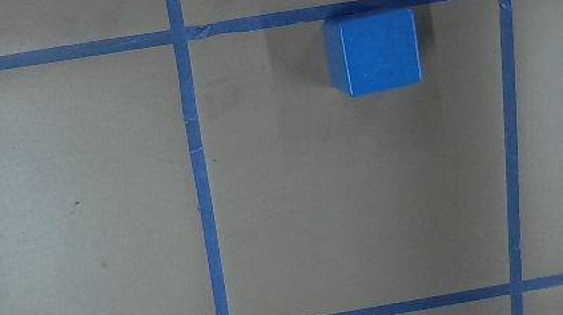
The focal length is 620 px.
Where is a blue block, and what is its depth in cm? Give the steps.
Pixel: (373, 48)
Edge pixels: (367, 14), (378, 90)
Size in pixels = √((378 - 367)² + (90 - 14)²) = 77 px
True size ≈ 5.0 cm
Distance = focal length × true size / size in pixels = 620 × 5.0 / 77 = 40.3 cm
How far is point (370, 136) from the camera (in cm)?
45.9
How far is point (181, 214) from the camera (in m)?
0.461
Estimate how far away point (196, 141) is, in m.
0.450
